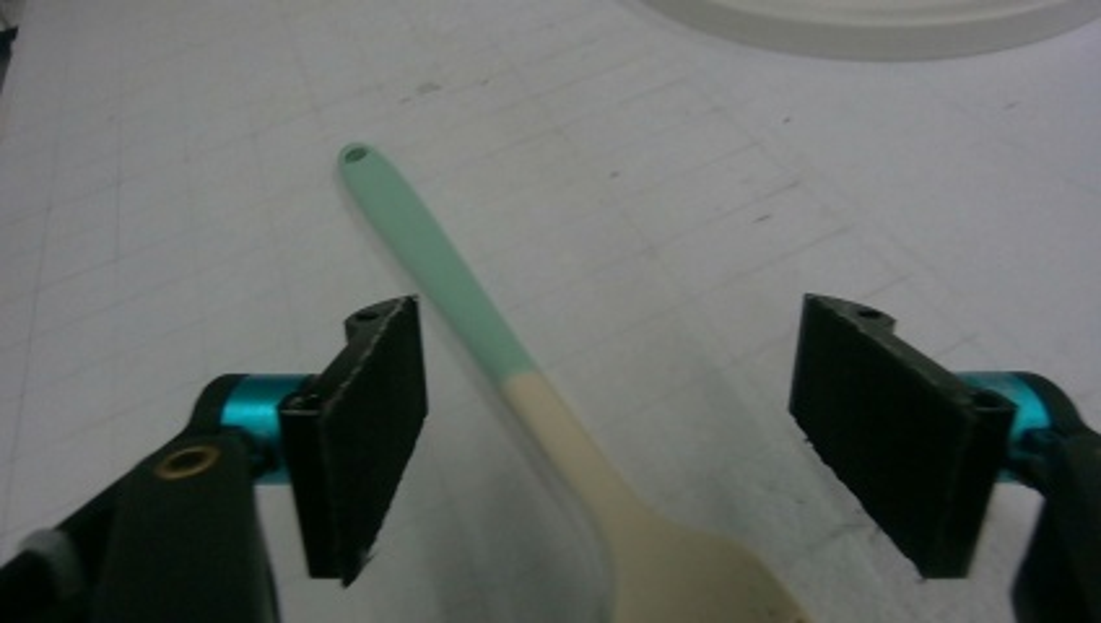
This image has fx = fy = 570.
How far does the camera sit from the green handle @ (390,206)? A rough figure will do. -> Close to 16 cm.
